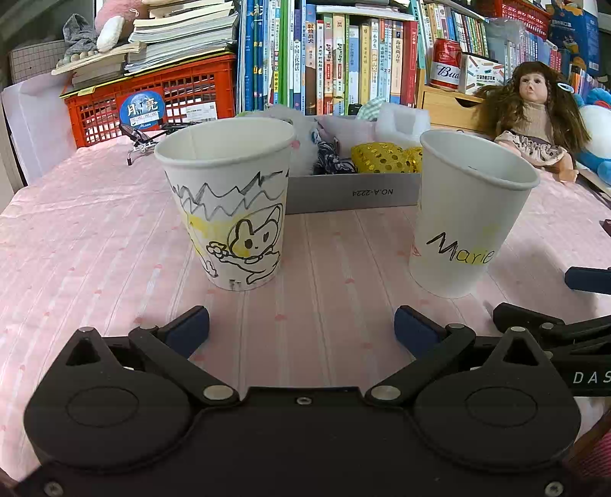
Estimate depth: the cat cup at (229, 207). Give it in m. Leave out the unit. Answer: 0.13
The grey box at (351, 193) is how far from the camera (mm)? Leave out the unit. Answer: 230
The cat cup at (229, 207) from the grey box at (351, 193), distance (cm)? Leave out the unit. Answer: 13
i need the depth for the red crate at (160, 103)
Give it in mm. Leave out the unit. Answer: 448
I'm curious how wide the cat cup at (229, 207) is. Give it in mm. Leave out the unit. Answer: 60
